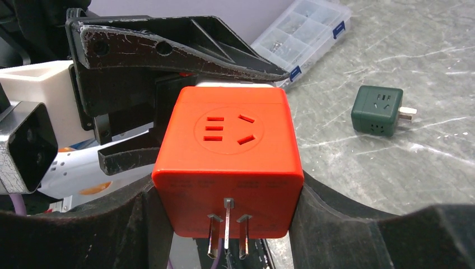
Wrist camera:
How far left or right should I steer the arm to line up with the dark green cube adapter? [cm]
The arm's lateral step to align the jaws with the dark green cube adapter is 19.4 cm to the right.
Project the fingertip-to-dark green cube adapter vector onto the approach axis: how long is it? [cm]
Depth-wise, along the approach, the dark green cube adapter lies in front of the fingers by 16.0 cm.
